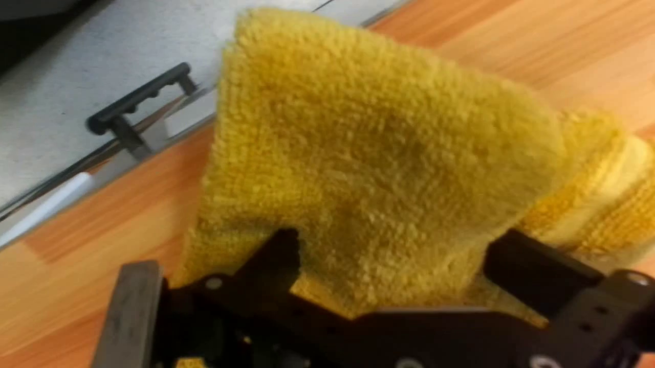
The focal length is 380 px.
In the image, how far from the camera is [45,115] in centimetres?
76.8

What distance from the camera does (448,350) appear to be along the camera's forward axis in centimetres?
7.5

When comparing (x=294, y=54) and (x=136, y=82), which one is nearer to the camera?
(x=294, y=54)

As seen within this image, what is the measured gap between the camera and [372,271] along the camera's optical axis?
13.0 cm

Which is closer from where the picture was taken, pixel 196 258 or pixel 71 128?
pixel 196 258

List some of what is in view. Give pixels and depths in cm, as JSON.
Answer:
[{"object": "folded yellow towel", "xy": [358, 154], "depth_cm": 11.8}, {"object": "drawer handle", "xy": [138, 97], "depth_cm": 35.7}]

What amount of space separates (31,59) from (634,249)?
92.5cm

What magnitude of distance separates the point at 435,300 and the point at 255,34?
10.6 centimetres

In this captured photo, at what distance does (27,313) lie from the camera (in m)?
0.177

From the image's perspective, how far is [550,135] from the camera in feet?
0.352

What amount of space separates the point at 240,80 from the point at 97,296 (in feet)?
0.422

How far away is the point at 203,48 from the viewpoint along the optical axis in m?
0.715

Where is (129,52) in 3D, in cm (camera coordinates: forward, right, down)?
(71.5, -37.6, -25.0)

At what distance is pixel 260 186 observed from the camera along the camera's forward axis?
124mm

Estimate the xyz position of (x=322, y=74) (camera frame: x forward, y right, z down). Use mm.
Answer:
(108, -1, -32)

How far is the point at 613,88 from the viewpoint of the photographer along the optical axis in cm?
12.3

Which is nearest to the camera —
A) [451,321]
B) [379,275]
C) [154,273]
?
[451,321]

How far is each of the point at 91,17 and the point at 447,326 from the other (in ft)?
2.696
